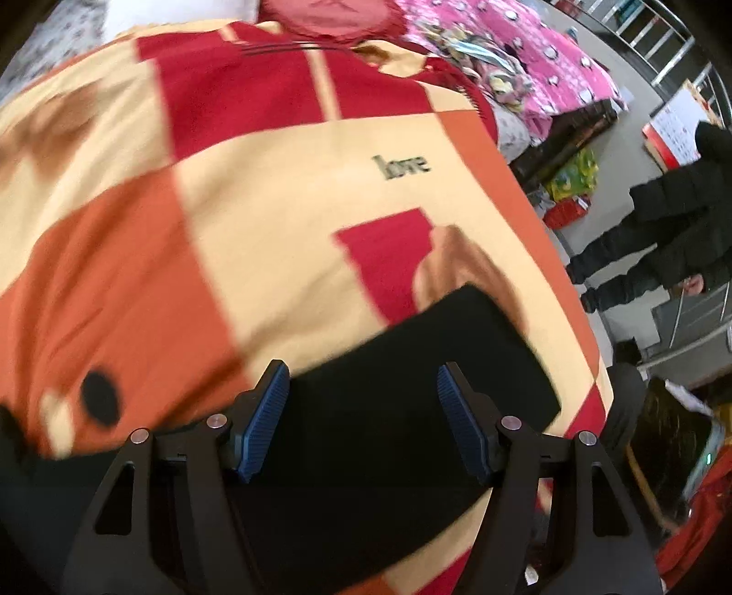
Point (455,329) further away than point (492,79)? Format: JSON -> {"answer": false}
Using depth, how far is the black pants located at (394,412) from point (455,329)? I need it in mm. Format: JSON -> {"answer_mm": 62}
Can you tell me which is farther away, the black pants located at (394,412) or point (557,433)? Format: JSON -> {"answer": "point (557,433)"}
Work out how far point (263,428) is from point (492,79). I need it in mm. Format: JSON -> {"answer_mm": 809}
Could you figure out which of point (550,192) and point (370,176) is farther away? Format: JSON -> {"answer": "point (550,192)"}
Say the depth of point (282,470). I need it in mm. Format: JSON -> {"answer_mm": 113}
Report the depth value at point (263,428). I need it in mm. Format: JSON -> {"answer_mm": 81}
